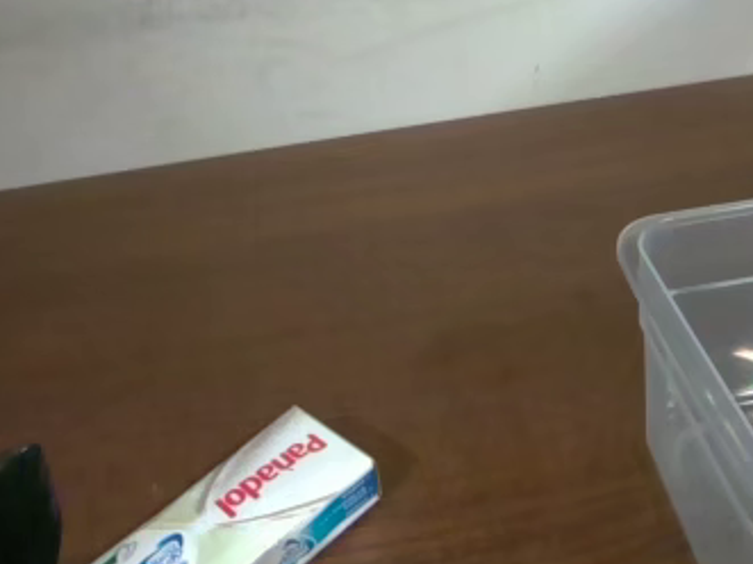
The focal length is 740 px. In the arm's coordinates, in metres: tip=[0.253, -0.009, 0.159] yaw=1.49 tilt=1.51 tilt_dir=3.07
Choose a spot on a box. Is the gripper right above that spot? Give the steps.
Box: at (228, 542)
Where the gripper would land: below the picture
Offset right in the picture ≈ -0.085 m
Offset up in the picture ≈ 0.099 m
Picture right, in the arm's axes = (cos(yaw), sin(yaw)) = (cos(1.49), sin(1.49)) = (0.081, 0.997)
Picture up, in the arm's axes = (-sin(yaw), cos(yaw)) = (-0.997, 0.081)
Move = offset right × picture right + offset up × picture up = -0.085 × (0.081, 0.997) + 0.099 × (-0.997, 0.081) = (-0.106, -0.077) m
New position = tip + move = (0.253, -0.009) + (-0.106, -0.077) = (0.147, -0.086) m
Distance to move = √((-0.106)² + (-0.077)²) = 0.131 m
Lined up (within 0.02 m)? 0.131 ≥ 0.02, so no
